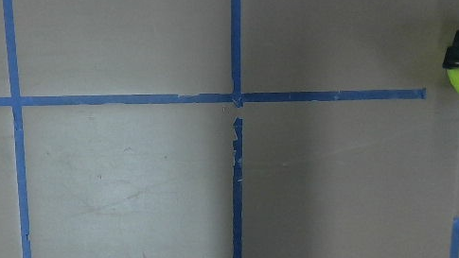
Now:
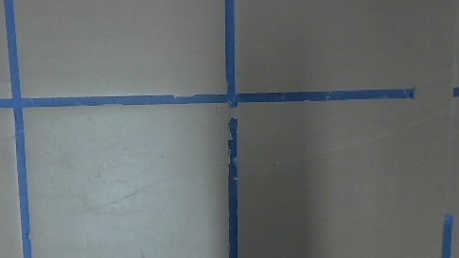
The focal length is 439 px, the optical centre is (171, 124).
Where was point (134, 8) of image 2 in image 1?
[137, 4]
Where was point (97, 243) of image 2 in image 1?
[99, 244]
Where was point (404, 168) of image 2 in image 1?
[413, 170]
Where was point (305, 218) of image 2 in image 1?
[310, 220]
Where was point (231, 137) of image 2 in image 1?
[236, 138]
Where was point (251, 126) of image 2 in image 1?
[256, 126]
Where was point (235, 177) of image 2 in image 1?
[239, 178]
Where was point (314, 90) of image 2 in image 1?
[322, 89]
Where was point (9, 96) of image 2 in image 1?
[8, 95]
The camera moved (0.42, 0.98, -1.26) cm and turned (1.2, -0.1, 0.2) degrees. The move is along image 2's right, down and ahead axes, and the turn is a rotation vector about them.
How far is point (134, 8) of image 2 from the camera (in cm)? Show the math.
In image 1: (137, 4)
Lens distortion: small
With the camera's turn undone = (137, 4) rotated by (-1.2, 0.1, -0.2) degrees = (138, 14)
Disparity in y = 14 - 8 = 6 px, too small to triangulate
Depth ≈ 47.0 cm
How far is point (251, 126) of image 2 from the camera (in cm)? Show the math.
In image 1: (256, 126)
Lens distortion: small
With the camera's turn undone = (256, 126) rotated by (-1.2, 0.1, -0.2) degrees = (257, 135)
Disparity in y = 135 - 126 = 9 px, too small to triangulate
Depth ≈ 48.3 cm
